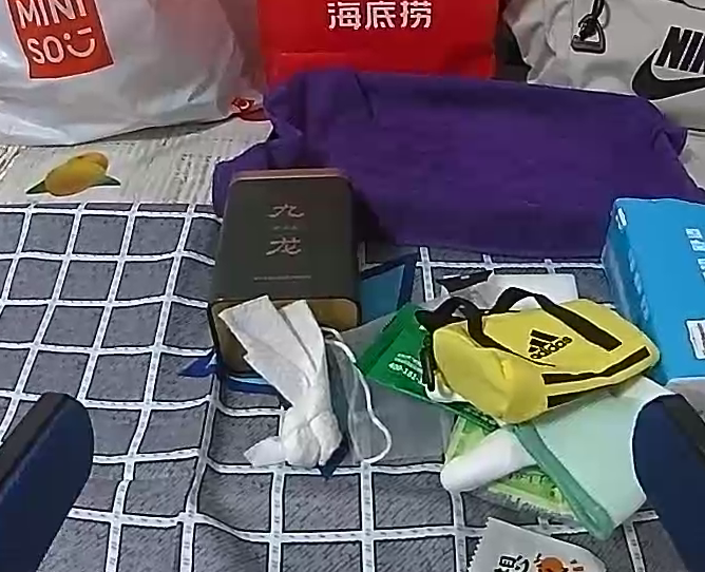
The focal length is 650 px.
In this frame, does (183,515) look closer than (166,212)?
Yes

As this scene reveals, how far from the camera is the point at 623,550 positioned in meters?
0.277

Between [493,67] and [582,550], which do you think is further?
[493,67]

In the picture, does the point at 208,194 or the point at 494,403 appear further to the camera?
the point at 208,194

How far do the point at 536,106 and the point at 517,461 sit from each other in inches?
15.67

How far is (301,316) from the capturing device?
32.9cm

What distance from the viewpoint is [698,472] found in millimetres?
86

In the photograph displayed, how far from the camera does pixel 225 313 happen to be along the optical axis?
1.020ft

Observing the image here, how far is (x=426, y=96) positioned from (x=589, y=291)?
26.3cm

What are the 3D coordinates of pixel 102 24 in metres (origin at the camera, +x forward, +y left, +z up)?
(0.467, 0.204, 0.207)

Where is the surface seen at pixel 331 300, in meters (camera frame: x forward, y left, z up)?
(0.331, 0.010, -0.007)

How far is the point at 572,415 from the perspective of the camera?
0.884 feet

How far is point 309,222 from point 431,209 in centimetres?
9.6

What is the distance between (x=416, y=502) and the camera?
0.301 metres

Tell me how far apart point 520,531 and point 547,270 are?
199 millimetres

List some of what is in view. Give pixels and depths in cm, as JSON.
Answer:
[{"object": "purple towel", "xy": [470, 152], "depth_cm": 53.7}, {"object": "grey Nike pouch", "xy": [664, 45], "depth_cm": 53.5}, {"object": "mint green cloth", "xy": [587, 457], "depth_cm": 26.1}, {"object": "dark tin box", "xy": [285, 247], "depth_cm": 35.5}, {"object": "blue tissue pack", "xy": [697, 297], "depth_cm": 32.2}]

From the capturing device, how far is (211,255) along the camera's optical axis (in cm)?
43.3

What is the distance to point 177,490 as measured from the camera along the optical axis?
29.9cm
